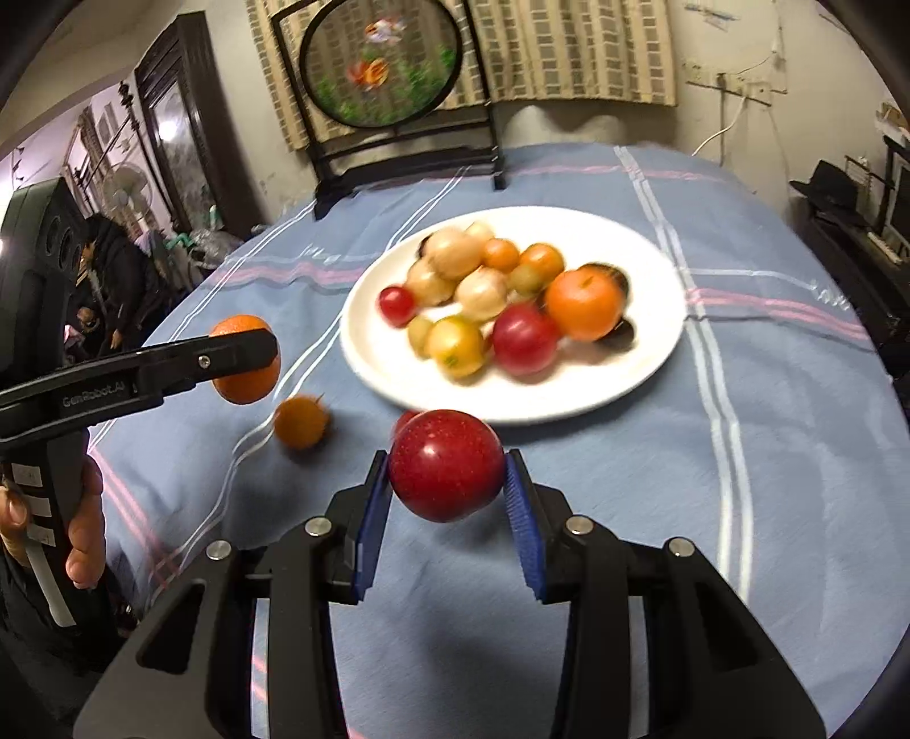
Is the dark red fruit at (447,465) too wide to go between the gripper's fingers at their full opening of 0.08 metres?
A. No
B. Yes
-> A
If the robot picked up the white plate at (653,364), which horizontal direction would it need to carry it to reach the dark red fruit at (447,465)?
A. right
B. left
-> B
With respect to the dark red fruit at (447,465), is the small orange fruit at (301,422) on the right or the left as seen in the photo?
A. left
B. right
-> A
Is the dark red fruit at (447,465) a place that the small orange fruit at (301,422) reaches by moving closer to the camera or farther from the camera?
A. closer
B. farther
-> A
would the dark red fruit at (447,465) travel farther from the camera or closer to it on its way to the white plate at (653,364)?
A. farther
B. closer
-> A
